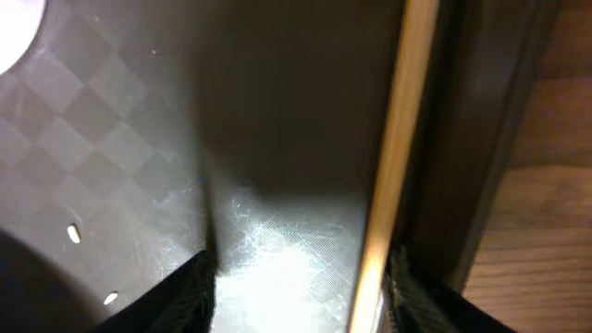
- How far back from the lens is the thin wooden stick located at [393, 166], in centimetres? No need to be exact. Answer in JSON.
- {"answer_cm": 8}
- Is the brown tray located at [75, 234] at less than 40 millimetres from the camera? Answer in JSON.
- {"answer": false}
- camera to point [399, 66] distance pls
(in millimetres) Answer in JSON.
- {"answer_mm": 77}
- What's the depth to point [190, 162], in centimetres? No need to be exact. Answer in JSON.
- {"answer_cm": 9}
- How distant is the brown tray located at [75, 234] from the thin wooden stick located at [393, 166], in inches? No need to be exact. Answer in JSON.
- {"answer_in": 4}
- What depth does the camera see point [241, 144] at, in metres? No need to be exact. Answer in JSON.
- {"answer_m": 0.09}
